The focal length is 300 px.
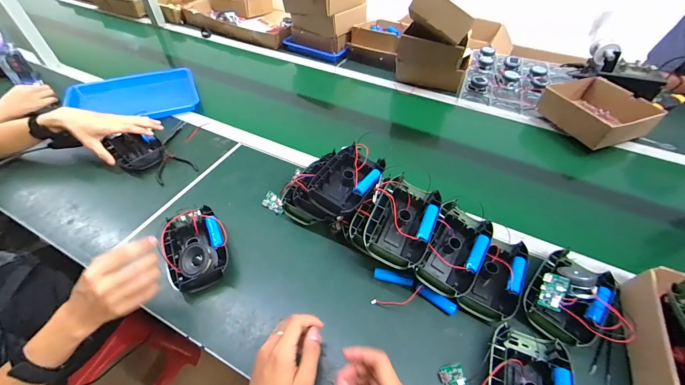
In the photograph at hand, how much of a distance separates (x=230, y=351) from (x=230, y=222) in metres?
0.233

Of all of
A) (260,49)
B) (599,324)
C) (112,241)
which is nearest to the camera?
(599,324)

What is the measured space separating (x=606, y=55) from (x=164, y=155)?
1249mm

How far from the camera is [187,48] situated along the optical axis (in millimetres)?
1327

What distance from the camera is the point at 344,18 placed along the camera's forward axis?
1.091 m

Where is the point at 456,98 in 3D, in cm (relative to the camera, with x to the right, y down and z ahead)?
(33.9, -27.9, 89.2)

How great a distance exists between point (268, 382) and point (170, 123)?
721 mm

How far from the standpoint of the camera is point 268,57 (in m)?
1.202

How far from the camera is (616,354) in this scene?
1.415 feet

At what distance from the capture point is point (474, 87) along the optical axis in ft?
3.056

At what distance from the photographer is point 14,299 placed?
0.605 meters

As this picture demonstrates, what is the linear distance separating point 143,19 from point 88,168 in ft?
3.204

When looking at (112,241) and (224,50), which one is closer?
(112,241)

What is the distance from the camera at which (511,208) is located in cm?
86.8

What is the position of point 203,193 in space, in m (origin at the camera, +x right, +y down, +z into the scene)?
(-0.298, 0.001, 0.642)

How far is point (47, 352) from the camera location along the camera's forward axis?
1.331 feet

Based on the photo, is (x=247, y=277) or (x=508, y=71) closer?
(x=247, y=277)

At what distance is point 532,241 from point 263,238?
1.655ft

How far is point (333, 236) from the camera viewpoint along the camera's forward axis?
0.571 meters

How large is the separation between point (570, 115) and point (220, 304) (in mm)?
932

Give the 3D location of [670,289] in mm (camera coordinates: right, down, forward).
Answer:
(463, 137, 422)

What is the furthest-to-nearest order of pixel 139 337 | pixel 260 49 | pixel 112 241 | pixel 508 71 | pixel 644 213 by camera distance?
pixel 260 49
pixel 508 71
pixel 139 337
pixel 644 213
pixel 112 241

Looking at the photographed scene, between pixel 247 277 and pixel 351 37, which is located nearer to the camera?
pixel 247 277
